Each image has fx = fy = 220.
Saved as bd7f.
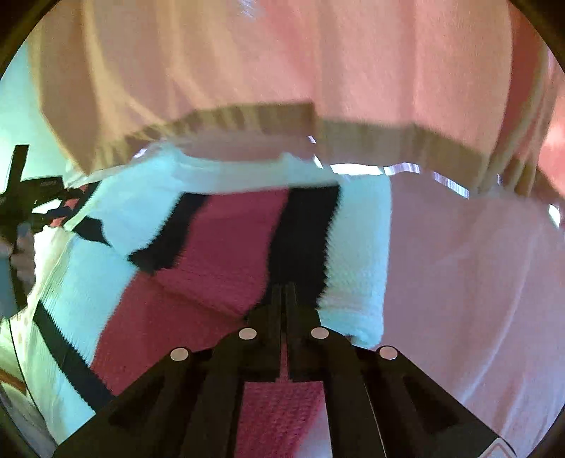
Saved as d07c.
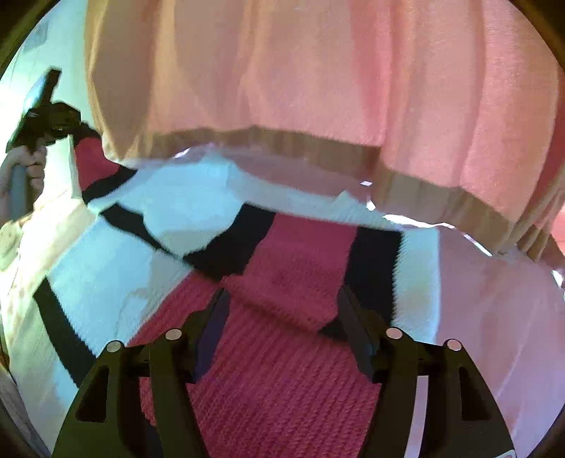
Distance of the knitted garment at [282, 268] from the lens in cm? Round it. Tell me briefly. Depth: 22 centimeters.
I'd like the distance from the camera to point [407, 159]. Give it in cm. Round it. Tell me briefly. Close to 23 centimeters.
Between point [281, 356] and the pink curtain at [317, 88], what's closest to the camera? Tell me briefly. The closer one is point [281, 356].
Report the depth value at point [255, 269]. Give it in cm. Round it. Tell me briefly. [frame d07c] Maybe 22 centimeters.
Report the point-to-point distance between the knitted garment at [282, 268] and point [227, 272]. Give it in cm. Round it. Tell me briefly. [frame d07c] Close to 6 centimeters.
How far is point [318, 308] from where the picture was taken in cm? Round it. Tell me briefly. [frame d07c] It's 19 centimeters away.
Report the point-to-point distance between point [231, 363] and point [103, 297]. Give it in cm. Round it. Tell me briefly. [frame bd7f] Roughly 25 centimeters in a straight line.
